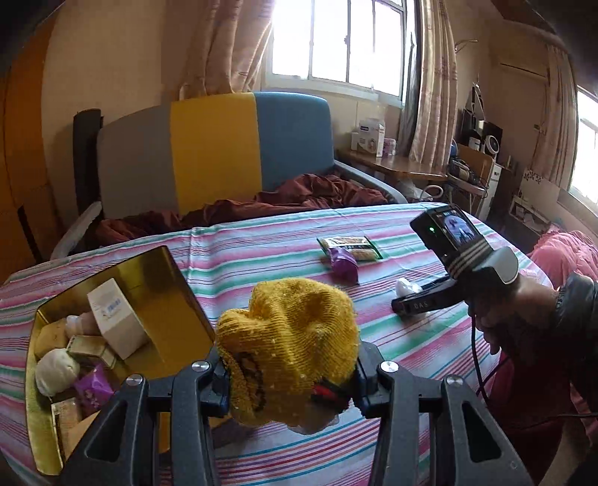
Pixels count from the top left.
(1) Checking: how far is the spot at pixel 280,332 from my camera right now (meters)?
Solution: 0.081 meters from the camera.
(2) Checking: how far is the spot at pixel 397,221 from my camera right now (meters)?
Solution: 0.541 meters from the camera.
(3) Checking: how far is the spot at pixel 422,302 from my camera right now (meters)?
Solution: 0.214 meters from the camera.
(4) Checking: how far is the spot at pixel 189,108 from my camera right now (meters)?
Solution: 0.742 meters from the camera.
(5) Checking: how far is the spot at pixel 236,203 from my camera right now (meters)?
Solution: 0.517 meters from the camera.
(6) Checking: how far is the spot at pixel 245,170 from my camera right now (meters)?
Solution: 0.918 meters from the camera.
